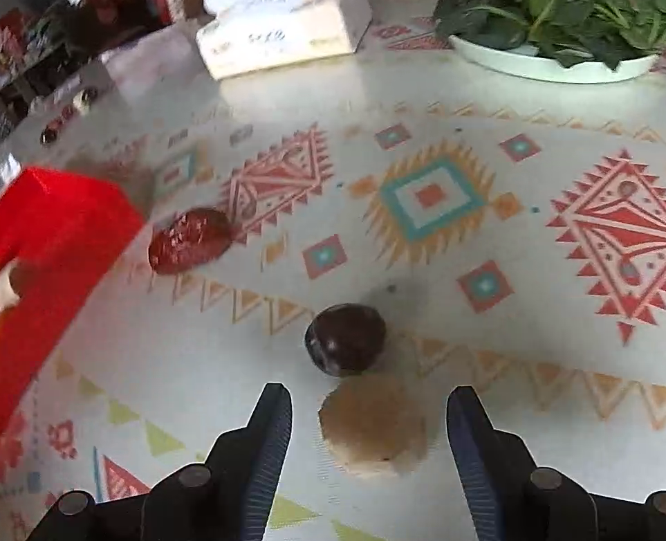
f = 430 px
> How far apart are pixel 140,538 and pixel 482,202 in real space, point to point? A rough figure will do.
About 174 mm.
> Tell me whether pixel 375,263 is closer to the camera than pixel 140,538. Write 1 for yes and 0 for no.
0
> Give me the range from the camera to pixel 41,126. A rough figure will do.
About 583 mm.
